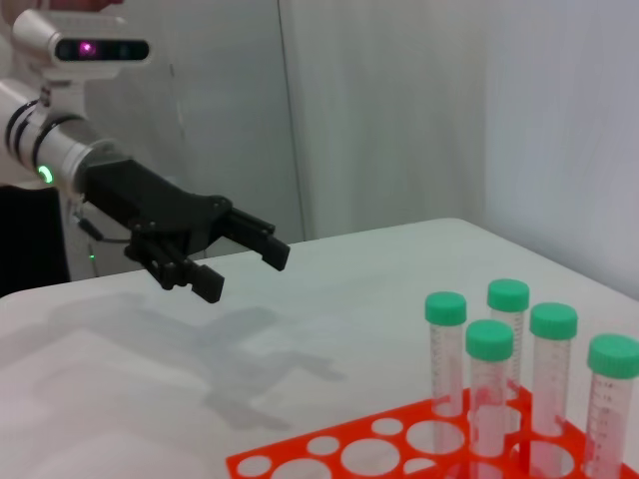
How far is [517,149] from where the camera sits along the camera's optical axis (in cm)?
75.4

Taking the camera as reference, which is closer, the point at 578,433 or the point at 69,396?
the point at 578,433

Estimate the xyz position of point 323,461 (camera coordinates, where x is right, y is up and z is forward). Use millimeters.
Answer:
(-1, -109, 301)

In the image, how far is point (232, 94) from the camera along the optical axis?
5.269 ft

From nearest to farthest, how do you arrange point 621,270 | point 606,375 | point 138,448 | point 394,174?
1. point 606,375
2. point 138,448
3. point 621,270
4. point 394,174

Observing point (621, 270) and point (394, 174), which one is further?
point (394, 174)

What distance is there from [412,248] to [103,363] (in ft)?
1.29

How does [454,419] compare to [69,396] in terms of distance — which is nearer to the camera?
[454,419]

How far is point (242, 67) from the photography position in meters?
1.58

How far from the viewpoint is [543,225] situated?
29.01 inches

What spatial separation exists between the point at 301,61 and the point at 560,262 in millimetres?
933

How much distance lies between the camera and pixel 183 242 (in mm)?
403

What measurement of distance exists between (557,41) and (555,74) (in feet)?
0.11

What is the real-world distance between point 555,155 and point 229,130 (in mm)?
1099

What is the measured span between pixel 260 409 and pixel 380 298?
0.21 meters

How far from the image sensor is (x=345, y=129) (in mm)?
1268

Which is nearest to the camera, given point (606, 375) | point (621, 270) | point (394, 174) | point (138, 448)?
point (606, 375)

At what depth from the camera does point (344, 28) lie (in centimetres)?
117.6

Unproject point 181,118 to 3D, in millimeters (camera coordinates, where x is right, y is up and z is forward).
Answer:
(-387, 329, 1622)

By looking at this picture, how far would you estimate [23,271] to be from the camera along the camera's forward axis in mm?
1196

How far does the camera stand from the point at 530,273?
0.67m

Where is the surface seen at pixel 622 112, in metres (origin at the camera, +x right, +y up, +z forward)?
(0.289, 0.126, 0.595)

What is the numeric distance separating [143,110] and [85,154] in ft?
4.10
